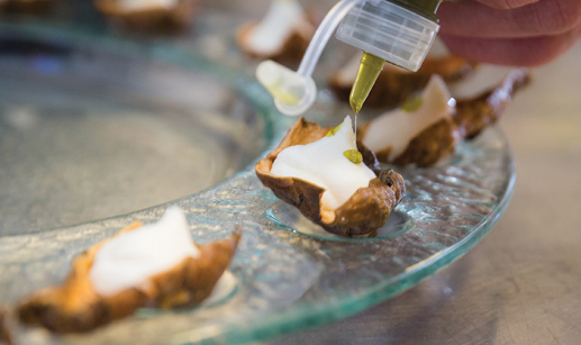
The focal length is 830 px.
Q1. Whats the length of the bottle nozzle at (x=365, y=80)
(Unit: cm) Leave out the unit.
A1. 2.1

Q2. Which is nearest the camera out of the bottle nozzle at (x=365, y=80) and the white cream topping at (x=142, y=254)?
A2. white cream topping

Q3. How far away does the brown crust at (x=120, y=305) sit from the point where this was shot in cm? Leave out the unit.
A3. 24.1

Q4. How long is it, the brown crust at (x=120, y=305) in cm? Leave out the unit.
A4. 6.3

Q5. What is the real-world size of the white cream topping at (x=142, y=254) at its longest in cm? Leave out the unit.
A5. 3.3

